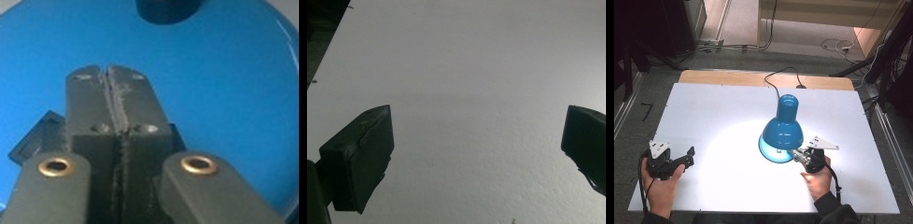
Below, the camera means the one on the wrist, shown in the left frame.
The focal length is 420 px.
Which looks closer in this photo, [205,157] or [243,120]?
[205,157]

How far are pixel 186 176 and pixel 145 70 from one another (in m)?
0.076

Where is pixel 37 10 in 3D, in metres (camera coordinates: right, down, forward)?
(-0.046, -0.042, 0.168)

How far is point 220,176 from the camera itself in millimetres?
74

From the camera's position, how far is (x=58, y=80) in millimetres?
144

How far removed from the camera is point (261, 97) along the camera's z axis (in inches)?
5.35

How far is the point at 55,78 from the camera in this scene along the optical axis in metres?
0.145

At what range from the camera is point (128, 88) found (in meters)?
0.100

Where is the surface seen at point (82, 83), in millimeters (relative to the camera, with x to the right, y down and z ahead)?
(-17, -7, 101)

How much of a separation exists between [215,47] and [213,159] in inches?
3.04

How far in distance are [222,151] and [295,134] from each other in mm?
22

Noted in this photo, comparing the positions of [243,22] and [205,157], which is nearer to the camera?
[205,157]

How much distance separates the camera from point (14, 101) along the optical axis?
140 mm

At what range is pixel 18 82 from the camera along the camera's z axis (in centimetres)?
14.5

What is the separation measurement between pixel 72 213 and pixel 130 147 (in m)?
0.023

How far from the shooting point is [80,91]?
9.7 centimetres

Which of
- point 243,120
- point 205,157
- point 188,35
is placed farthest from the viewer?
point 188,35

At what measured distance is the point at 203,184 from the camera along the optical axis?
71 mm

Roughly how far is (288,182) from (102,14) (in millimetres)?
89

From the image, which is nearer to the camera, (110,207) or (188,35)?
(110,207)

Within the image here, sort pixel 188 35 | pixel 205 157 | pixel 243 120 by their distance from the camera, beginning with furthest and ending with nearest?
pixel 188 35, pixel 243 120, pixel 205 157

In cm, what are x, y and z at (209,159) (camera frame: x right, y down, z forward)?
(1.0, 0.8, 7.8)
